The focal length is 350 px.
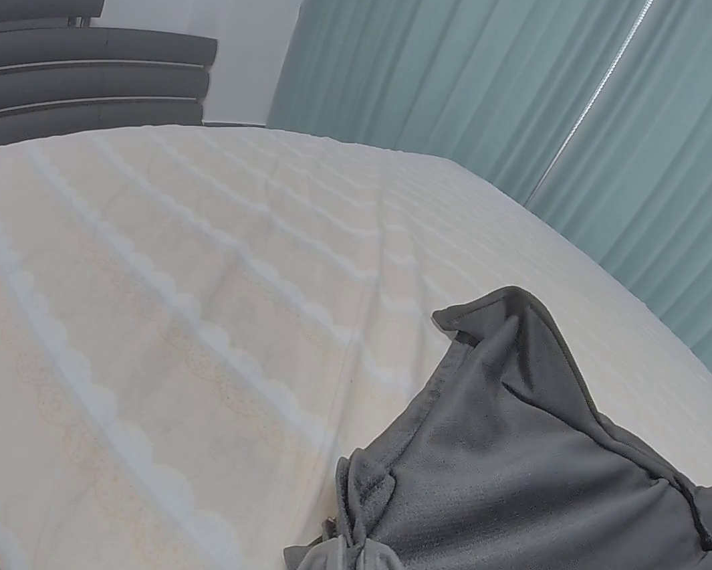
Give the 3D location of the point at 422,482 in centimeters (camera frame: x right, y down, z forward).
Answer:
(3.2, 9.0, 14.2)

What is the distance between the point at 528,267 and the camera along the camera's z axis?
1.895 feet

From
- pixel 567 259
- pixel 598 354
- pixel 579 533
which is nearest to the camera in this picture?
pixel 579 533

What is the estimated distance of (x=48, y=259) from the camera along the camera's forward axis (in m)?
0.197

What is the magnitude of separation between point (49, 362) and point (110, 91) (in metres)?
1.867

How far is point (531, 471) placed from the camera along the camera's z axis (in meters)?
0.165

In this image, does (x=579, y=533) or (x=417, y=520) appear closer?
(x=417, y=520)

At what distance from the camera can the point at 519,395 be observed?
0.242m

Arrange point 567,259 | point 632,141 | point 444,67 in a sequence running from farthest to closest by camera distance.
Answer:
point 444,67 > point 632,141 > point 567,259

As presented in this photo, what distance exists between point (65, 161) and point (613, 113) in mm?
1694

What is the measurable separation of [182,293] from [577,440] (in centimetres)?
31.0

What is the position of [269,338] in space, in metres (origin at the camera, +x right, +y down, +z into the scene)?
(-0.055, 0.032, 0.212)

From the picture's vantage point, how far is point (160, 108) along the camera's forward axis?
1615mm

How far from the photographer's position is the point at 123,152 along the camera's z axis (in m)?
0.362

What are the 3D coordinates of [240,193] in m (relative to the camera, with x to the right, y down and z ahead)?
(-0.123, -0.102, 0.370)

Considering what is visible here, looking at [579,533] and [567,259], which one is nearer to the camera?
[579,533]

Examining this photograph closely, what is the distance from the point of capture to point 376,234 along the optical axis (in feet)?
1.302

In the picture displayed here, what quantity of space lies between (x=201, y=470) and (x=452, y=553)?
0.121 metres

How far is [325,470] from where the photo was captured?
152mm

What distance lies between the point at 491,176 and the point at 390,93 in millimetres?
667

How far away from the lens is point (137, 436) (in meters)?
0.132

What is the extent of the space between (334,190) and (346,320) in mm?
275

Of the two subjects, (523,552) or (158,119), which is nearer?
(523,552)
